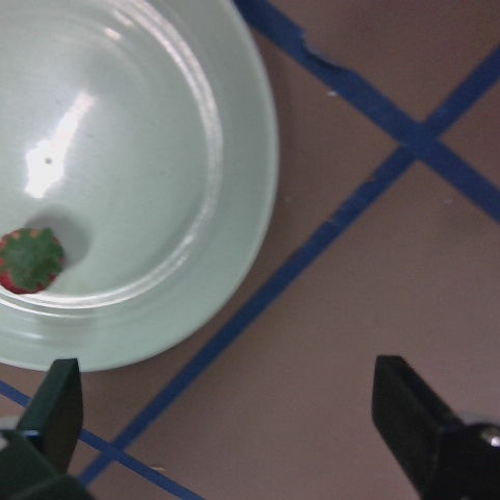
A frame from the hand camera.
<question>From the camera's view, is my hand to the left of the strawberry near (28, 255)? Write 1 for yes and 0 for no.</question>
<answer>0</answer>
<question>Judging by the photo, is the plate near (106, 122) more to the left or more to the right than the strawberry near (28, 255)?</question>
<answer>Right.</answer>
<question>Picture-wise, is the plate near (106, 122) up or down from the strawberry near (28, 255)?</question>
<answer>Up.</answer>
<question>fingertips short of the plate near (106, 122) after moving the gripper 3 centimeters forward? Write 1 for yes and 0 for no.</question>
<answer>1</answer>
<question>Is advancing the gripper 3 centimeters enough to take its fingertips past the strawberry near (28, 255)? Write 1 for yes and 0 for no.</question>
<answer>0</answer>
